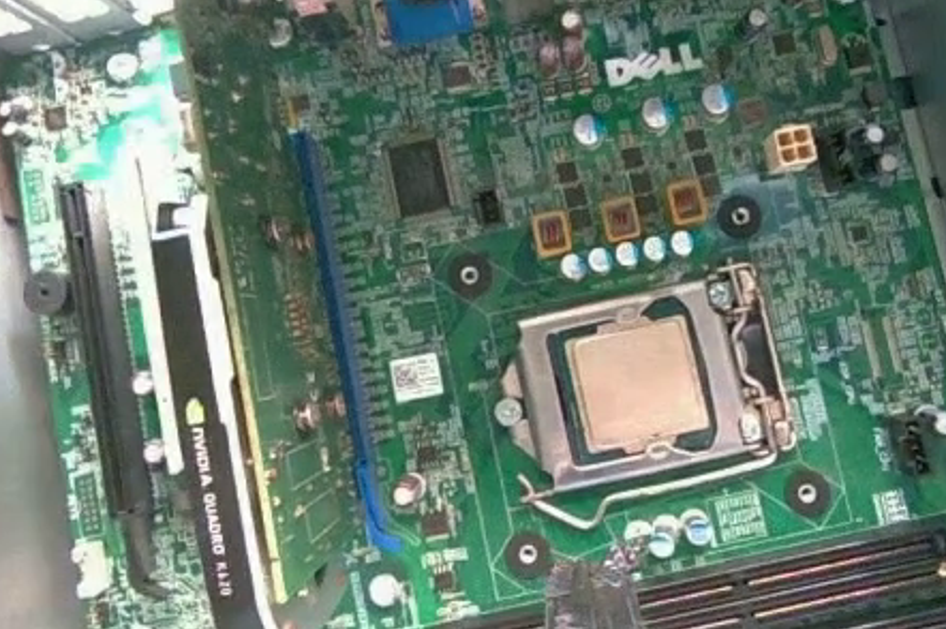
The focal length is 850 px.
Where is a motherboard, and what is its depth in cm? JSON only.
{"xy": [435, 300], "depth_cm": 23.0}
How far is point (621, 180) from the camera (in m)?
0.232
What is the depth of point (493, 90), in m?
0.235
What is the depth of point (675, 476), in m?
0.223
